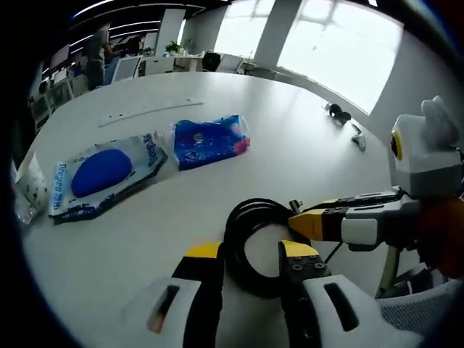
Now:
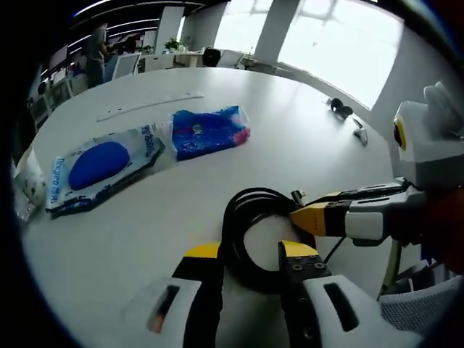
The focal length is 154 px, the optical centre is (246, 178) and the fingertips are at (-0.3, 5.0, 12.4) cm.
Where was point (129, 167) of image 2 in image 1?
[132, 177]
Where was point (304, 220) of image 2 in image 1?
[303, 226]
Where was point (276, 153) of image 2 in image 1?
[275, 160]
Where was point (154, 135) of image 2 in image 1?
[156, 145]
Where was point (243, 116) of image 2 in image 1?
[243, 125]
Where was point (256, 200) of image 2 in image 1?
[256, 209]
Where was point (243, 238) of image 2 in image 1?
[243, 245]
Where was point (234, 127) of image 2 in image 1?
[234, 137]
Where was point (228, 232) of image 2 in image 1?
[229, 239]
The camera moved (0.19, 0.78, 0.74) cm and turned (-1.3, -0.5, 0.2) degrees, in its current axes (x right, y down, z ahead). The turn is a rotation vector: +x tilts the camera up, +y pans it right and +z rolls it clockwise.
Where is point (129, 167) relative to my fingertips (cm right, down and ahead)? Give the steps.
Same point in image 1: (132, 177)
Lens distortion: too large to triangulate
Depth: about 14.9 cm
Right of the camera: about -14.5 cm
Down from the camera: about -1.3 cm
From the fingertips = (right, down, depth) - fingertips = (-14.5, -1.3, 14.9) - (-0.3, 5.0, 12.4) = (-14.2, -6.3, 2.5) cm
Between the fingers? no
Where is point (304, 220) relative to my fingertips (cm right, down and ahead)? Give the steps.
Same point in image 1: (303, 226)
Lens distortion: small
With the camera's turn undone = (303, 226) rotated by (1.3, 0.5, -0.2) degrees = (304, 222)
Disparity in y = 222 - 220 = 2 px, too small to triangulate
Depth: about 13.6 cm
Right of the camera: about 5.6 cm
Down from the camera: about 4.0 cm
From the fingertips = (right, down, depth) - fingertips = (5.6, 4.0, 13.6) - (-0.3, 5.0, 12.4) = (5.9, -1.0, 1.2) cm
Between the fingers? no
